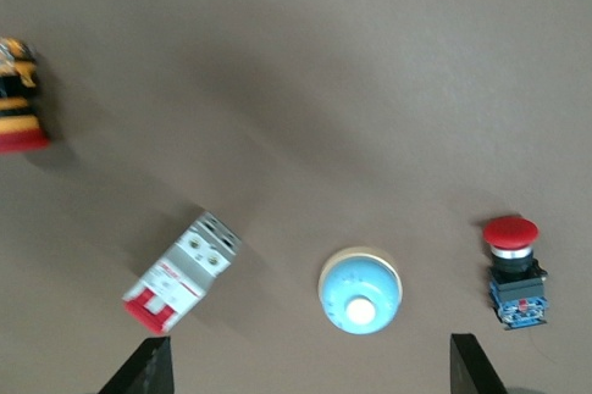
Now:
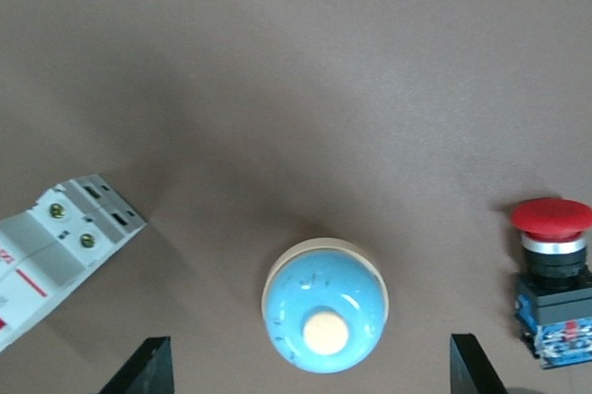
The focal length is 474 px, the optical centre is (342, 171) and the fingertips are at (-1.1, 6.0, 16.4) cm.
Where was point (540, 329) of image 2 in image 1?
[501, 305]
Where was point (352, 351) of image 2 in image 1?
[378, 321]
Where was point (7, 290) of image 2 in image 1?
[176, 294]
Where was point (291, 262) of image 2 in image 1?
[336, 266]
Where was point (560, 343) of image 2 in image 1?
[516, 313]
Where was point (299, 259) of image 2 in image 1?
[342, 263]
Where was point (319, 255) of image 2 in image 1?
[354, 261]
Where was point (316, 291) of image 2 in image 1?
[353, 284]
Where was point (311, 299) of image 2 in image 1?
[351, 290]
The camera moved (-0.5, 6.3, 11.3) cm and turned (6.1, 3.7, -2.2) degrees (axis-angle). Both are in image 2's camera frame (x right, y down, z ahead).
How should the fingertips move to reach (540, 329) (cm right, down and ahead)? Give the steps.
Same point in image 1: (501, 305)
Lens distortion: small
Corrected for the turn = (501, 305) rotated by (-6.1, -3.7, 2.2) degrees = (467, 364)
Disparity in x = 467 − 540 = -73 px
Pixels from centre = 467 − 342 = 125 px
Depth = (focal length × move right − pixels from centre × move ahead) / disparity = (474 × (-0.5) − 125 × 11.3) / (-73) = (-237 − 1412.5) / (-73) = -1649.5 / (-73) = 22.6 cm
Right of the camera = (x − centre x) × depth / focal length = (540 − 342) × 22.6 / 474 = 9.4 cm
Down from the camera = (y − centre y) × depth / focal length = (329 − 171) × 22.6 / 474 = 7.5 cm
From the fingertips = (right, down, depth) − fingertips = (9.4, 7.5, 22.6) − (-1.1, 6.0, 16.4) = (10.5, 1.5, 6.2) cm
Between the fingers? no
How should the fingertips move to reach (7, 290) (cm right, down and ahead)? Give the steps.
Same point in image 1: (176, 294)
Lens distortion: small
Corrected for the turn = (176, 294) rotated by (-6.1, -3.7, 2.2) degrees = (128, 346)
Disparity in x = 128 − 7 = 121 px
Pixels from centre = 128 − 342 = -214 px
Depth = (focal length × move right − pixels from centre × move ahead) / disparity = (474 × (-0.5) − (-214) × 11.3) / 121 = (-237 − (-2418.2)) / 121 = 2181.2 / 121 = 18.0 cm
Right of the camera ≈ -12.9 cm
Down from the camera ≈ 4.6 cm
From the fingertips = (right, down, depth) − fingertips = (-12.9, 4.6, 18.0) − (-1.1, 6.0, 16.4) = (-11.8, -1.4, 1.6) cm
Between the fingers? no
